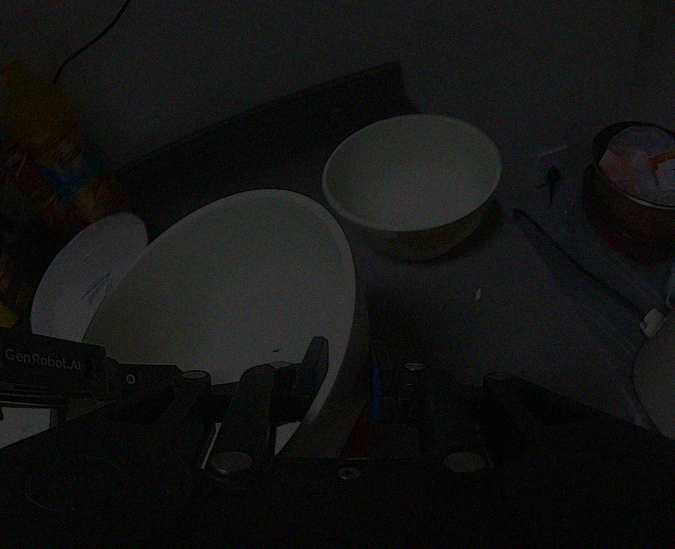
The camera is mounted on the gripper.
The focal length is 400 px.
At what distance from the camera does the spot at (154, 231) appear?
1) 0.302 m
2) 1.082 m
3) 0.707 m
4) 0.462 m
4)

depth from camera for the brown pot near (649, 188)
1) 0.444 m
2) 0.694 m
1)

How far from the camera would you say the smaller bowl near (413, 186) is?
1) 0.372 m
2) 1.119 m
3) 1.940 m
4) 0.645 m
1)

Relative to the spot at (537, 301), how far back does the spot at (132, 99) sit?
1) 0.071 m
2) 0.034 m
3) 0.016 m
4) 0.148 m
4)

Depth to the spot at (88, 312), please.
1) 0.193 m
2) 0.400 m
2)

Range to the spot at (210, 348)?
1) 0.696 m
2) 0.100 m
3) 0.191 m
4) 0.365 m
3)

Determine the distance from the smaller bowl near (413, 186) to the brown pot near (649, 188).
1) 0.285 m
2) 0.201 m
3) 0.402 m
3)

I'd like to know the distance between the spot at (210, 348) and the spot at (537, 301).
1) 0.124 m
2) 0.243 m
2)

